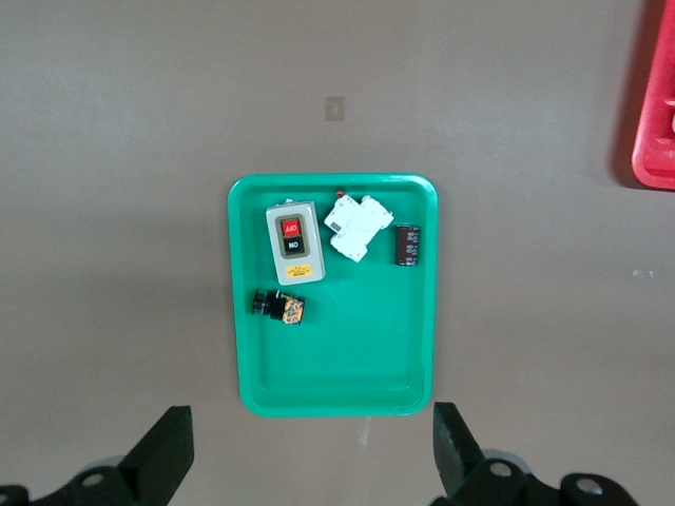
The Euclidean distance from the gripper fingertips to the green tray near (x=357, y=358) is 16.8in.
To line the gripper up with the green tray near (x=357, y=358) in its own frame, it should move 1.3in to the right and 4.6in down.
